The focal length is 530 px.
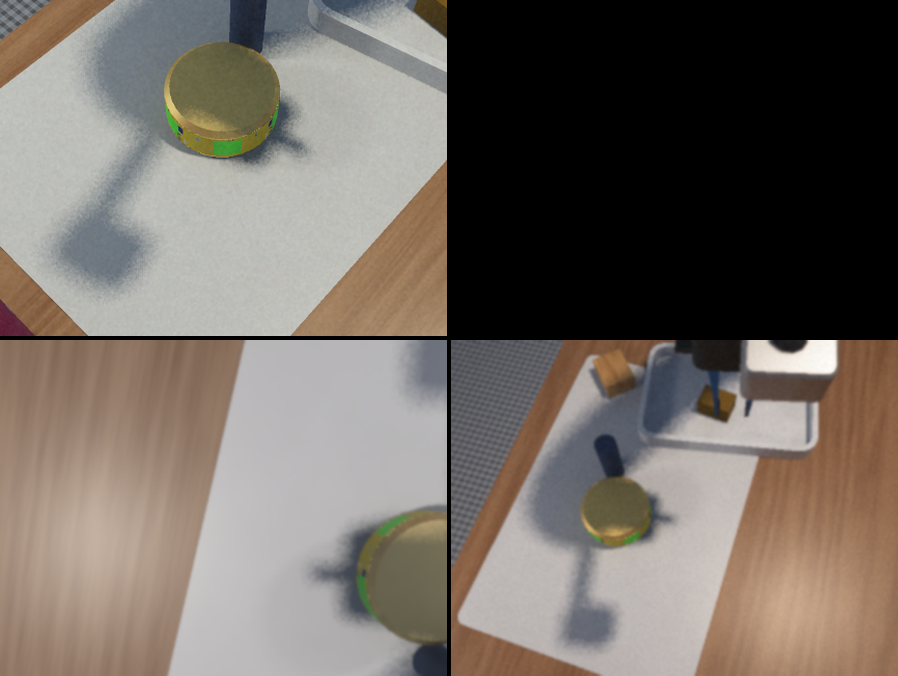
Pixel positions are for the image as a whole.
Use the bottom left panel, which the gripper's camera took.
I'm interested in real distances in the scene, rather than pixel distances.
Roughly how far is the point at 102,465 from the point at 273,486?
4.62 inches

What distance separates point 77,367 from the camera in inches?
14.29

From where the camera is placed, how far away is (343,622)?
0.373m

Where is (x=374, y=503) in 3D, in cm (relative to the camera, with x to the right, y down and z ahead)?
(10.1, -0.2, 36.9)

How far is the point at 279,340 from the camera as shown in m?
0.363

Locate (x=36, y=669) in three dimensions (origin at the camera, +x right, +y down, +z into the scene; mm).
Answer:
(-136, 117, 372)

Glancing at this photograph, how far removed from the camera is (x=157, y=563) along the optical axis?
0.370m

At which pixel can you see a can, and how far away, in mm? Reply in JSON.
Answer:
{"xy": [430, 576], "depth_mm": 336}

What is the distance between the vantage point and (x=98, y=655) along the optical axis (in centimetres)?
37.2

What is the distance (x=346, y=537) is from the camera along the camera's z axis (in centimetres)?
37.0

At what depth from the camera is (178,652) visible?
1.221 feet

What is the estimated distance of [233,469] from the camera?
0.367 metres
